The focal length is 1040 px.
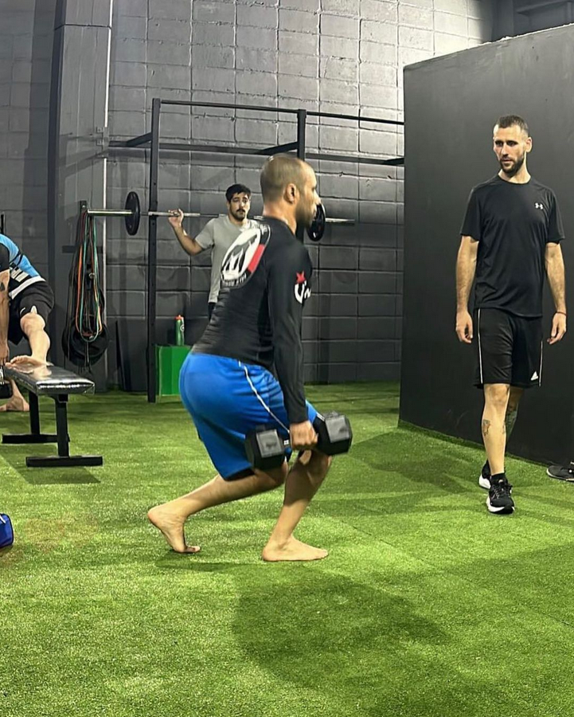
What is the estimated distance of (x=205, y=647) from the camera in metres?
2.65

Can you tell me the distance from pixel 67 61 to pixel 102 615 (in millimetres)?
6220

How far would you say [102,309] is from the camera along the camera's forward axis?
26.1ft

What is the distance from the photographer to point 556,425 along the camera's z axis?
527cm

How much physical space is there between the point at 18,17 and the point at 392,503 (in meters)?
5.69

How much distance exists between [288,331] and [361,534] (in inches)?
44.9

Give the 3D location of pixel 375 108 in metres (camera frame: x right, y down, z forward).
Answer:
(0.80, -2.26, 9.39)

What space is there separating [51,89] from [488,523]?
5723 mm

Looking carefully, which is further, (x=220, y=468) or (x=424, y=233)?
(x=424, y=233)

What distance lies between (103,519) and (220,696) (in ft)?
5.98

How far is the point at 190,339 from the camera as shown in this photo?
8727 millimetres

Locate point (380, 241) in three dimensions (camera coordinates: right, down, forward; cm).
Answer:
(87, -108, 956)

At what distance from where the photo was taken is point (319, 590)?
10.3ft

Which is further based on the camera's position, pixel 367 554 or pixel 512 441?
pixel 512 441

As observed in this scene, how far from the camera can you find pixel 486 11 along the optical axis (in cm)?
994

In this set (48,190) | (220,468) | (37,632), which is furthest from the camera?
(48,190)

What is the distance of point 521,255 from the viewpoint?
4.41m

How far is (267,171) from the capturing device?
10.7ft

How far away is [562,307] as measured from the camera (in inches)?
179

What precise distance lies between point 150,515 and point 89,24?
19.0 ft

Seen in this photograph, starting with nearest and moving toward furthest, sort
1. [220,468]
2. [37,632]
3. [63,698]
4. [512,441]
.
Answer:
[63,698] < [37,632] < [220,468] < [512,441]

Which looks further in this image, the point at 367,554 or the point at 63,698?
the point at 367,554

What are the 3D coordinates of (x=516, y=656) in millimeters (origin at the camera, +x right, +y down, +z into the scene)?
(580, 753, 2621)
